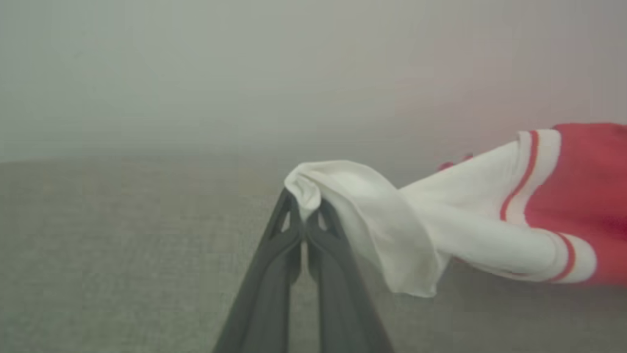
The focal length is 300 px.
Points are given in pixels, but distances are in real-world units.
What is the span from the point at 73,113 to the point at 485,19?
485 mm

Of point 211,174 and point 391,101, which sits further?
point 391,101

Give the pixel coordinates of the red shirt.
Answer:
[615, 204]

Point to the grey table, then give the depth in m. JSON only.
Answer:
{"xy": [79, 291], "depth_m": 0.157}

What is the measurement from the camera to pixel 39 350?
0.132m

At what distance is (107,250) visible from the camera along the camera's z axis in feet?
0.588

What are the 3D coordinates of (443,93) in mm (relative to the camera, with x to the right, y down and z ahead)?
(142, -92, 326)

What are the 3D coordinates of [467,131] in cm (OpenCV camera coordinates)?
(18.4, -5.4, 35.6)

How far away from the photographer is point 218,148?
15.37 inches

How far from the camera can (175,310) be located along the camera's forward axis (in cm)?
15.5

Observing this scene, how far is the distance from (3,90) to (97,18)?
0.187m

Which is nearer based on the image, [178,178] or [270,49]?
[178,178]

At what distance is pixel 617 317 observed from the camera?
17.8 centimetres

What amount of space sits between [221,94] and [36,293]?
0.249m

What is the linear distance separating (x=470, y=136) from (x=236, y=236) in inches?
11.90

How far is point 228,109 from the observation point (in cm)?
35.4

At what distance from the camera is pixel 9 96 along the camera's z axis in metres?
0.360

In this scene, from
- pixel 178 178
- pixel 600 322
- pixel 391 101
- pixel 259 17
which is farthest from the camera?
pixel 391 101

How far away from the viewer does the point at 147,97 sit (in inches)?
13.80
